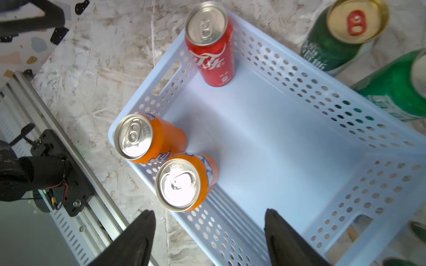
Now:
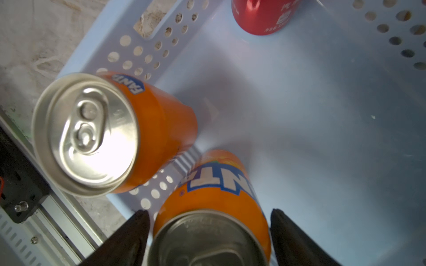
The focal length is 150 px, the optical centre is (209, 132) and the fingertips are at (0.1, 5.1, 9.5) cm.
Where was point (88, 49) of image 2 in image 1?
[132, 104]
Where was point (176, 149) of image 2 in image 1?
[170, 147]
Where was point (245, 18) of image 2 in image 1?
[208, 80]
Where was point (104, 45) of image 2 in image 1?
[139, 100]
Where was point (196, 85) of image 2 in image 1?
[185, 117]
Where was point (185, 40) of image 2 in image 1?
[177, 93]
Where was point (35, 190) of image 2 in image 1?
[86, 191]
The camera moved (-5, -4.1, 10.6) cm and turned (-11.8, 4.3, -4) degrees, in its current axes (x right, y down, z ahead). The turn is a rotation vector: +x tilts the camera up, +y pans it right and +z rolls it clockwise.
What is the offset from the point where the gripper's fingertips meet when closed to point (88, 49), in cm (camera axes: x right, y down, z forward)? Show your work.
Same point in image 1: (132, 104)
Lens distortion: small
With the camera's turn undone = (132, 104) rotated by (11.8, -4.3, 4) degrees = (115, 62)
Disparity in x = 115 − 88 = 27 px
Pixels from centre = 115 − 209 = -94 px
Depth = (focal length × move right − pixels from centre × move ahead) ÷ disparity = (150 × (-5) − (-94) × 10.6) ÷ 27 = (-750 − (-996.4)) ÷ 27 = 246.4 ÷ 27 = 9.1 cm
Right of the camera ≈ -7.4 cm
Down from the camera ≈ -4.7 cm
From the fingertips = (right, down, depth) − fingertips = (-7.4, -4.7, 9.1) − (0.1, 5.1, 9.5) = (-7.5, -9.8, -0.4) cm
Between the fingers? no
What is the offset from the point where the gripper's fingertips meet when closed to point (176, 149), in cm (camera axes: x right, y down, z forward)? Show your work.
Same point in image 1: (170, 147)
Lens distortion: small
With the camera's turn undone = (170, 147) rotated by (11.8, -4.3, 4) degrees = (158, 113)
Disparity in y = 113 − 149 = -36 px
Pixels from centre = 113 − 132 = -19 px
Depth = (focal length × move down − pixels from centre × move ahead) ÷ disparity = (150 × (-4.1) − (-19) × 10.6) ÷ (-36) = (-615 − (-201.4)) ÷ (-36) = -413.6 ÷ (-36) = 11.5 cm
Right of the camera = (x − centre x) × depth ÷ focal length = (176 − 209) × 11.5 ÷ 150 = -2.5 cm
Down from the camera = (y − centre y) × depth ÷ focal length = (149 − 132) × 11.5 ÷ 150 = 1.3 cm
From the fingertips = (right, down, depth) − fingertips = (-2.5, 1.3, 11.5) − (0.1, 5.1, 9.5) = (-2.6, -3.8, 2.0) cm
Between the fingers? no
